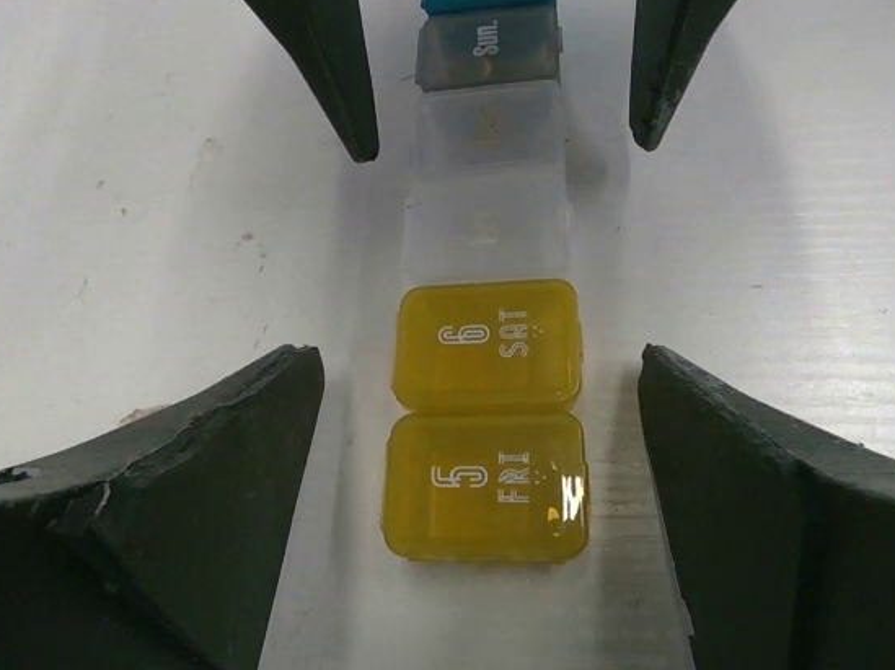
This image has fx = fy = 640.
**Question:** What's the distance from the claw tips to the yellow box at pixel <480, 489>?
[1] 3.2 cm
[2] 10.5 cm
[3] 5.8 cm
[4] 1.8 cm
**Answer:** 1

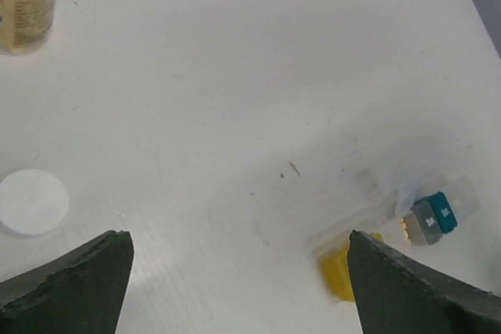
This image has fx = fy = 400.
**Question:** What's the distance from the claw tips to the white round cap at pixel <30, 197>?
[1] 24.1 cm
[2] 14.9 cm
**Answer:** 2

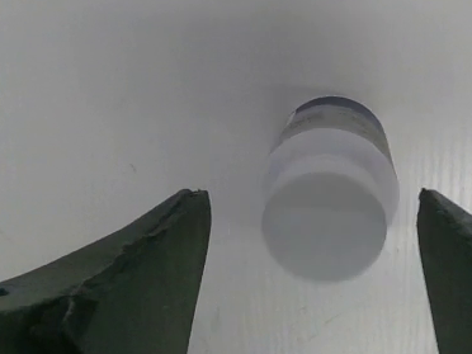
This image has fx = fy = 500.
**Question:** What's the distance from the claw tips to the white pill bottle at pixel <331, 180>?
**Answer:** 0.9 cm

